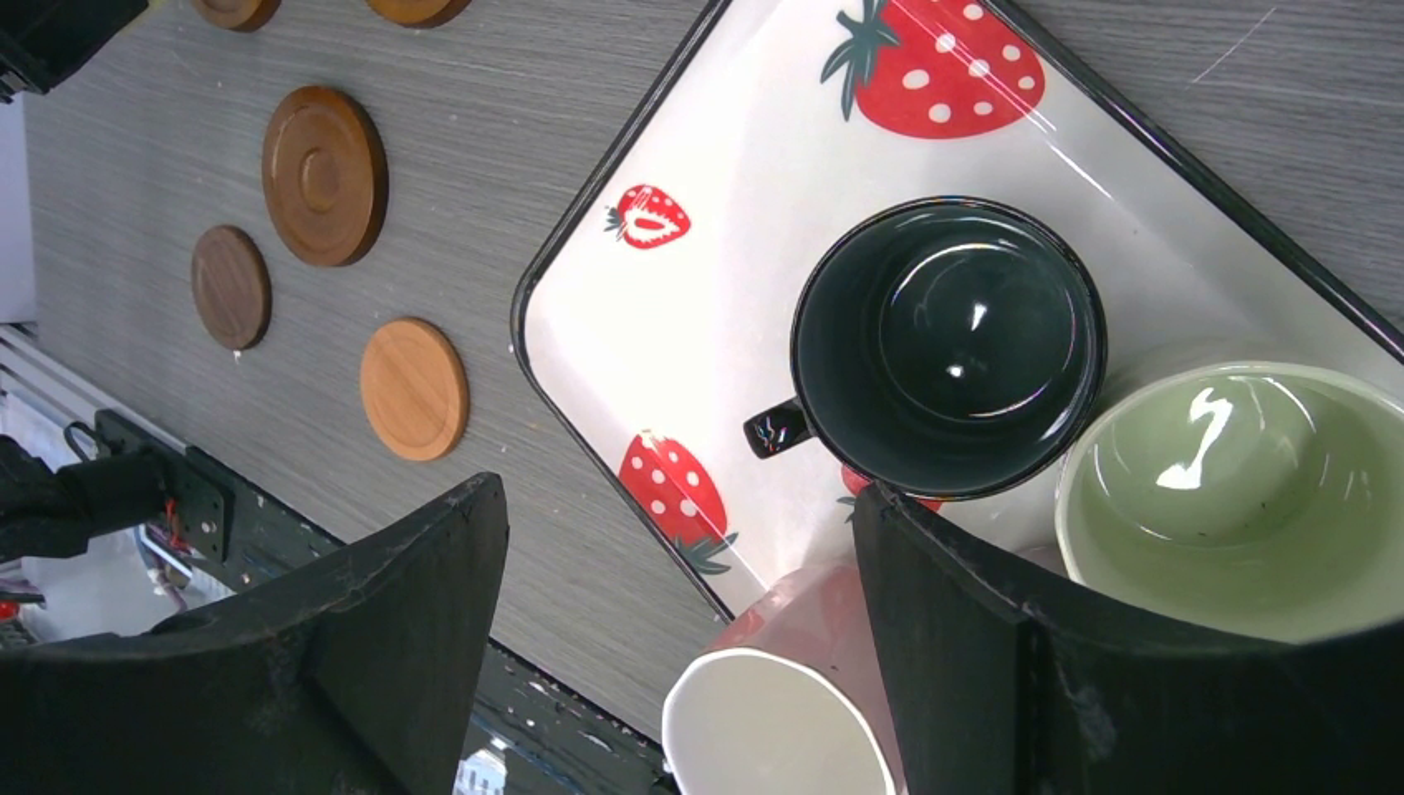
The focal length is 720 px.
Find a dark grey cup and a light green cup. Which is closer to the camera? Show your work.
Dark grey cup: at (947, 338), depth ≈ 28.7 cm
Light green cup: at (1230, 520), depth ≈ 25.0 cm
Comparison: 25.0 < 28.7
Closer to the camera: light green cup
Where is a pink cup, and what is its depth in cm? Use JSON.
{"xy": [777, 719], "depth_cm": 24.9}
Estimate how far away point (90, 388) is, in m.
0.663
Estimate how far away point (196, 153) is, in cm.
51.9
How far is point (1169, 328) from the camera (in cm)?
25.4
